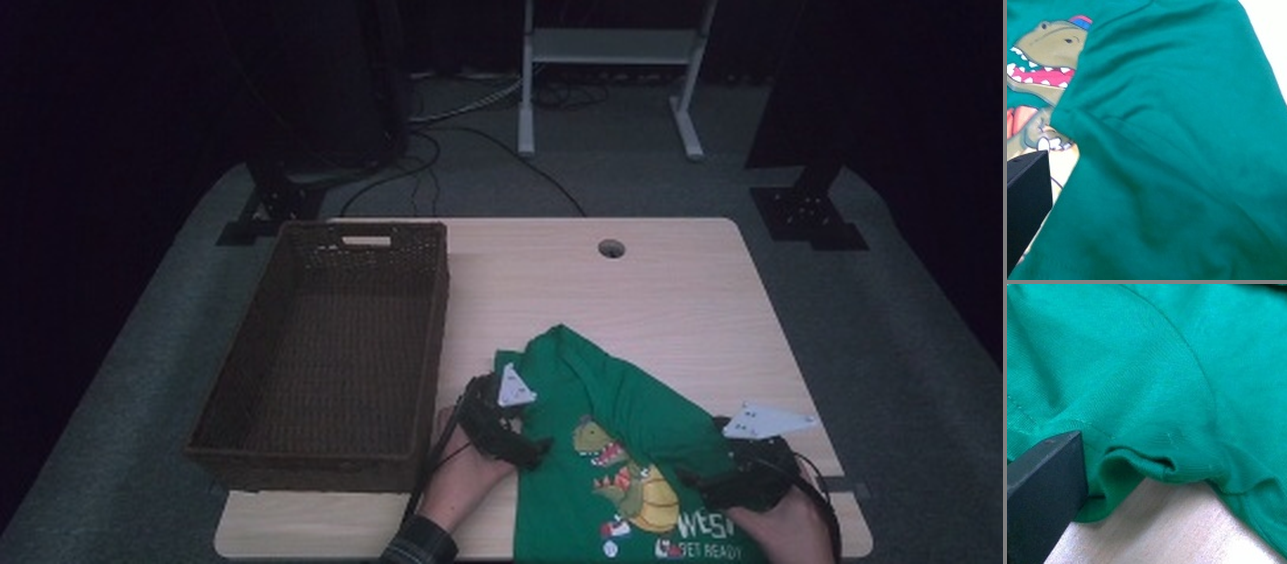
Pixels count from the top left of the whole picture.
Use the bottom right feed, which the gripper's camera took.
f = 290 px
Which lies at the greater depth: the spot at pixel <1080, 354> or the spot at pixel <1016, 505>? the spot at pixel <1080, 354>
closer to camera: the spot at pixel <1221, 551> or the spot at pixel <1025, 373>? the spot at pixel <1221, 551>
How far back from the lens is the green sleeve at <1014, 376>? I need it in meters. ~0.110 meters
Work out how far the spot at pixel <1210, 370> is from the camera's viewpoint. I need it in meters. ~0.102 meters
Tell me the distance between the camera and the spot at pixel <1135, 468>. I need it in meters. ~0.082 meters
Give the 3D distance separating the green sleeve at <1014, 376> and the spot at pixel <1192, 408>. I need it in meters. ~0.064 meters
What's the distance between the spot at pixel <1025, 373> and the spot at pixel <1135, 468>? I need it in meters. ~0.058 meters
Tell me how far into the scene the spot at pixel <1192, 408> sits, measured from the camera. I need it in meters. ~0.095 meters
